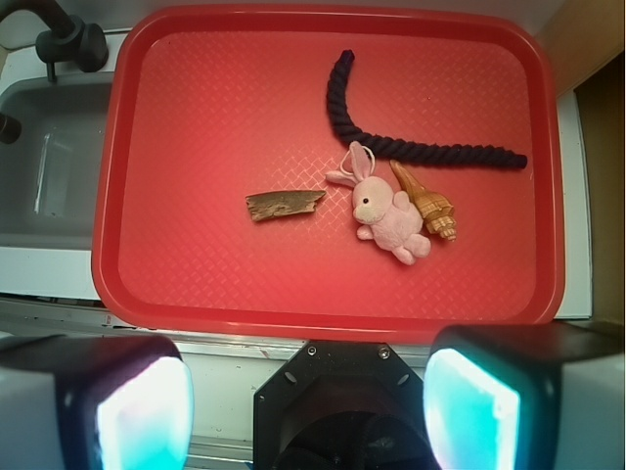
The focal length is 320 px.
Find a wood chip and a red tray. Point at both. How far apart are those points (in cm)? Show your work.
Wood chip: pixel (286, 206), depth ≈ 27.5 cm
Red tray: pixel (196, 117), depth ≈ 30.1 cm
Difference in the image plane ≈ 12.2 cm
Depth difference = 30.1 − 27.5 = 2.6 cm
Distance = √(difference in the image plane² + depth difference²) = √(12.2² + 2.6²) = 12.5 cm
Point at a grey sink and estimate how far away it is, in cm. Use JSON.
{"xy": [49, 166], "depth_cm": 31.0}
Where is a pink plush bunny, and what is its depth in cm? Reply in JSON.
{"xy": [386, 212], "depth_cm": 25.5}
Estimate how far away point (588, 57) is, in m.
0.242
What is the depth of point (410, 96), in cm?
29.5
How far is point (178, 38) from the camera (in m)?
0.310
